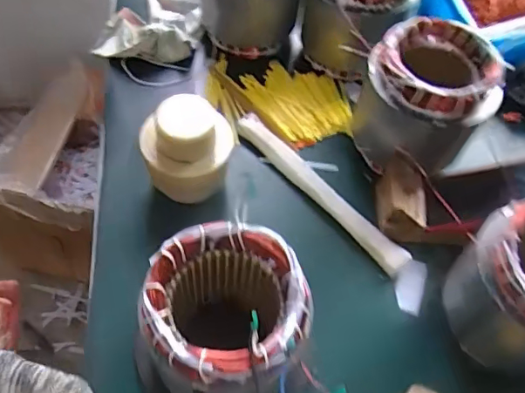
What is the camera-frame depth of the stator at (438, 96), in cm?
67.2
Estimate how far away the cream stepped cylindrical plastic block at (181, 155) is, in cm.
65.6
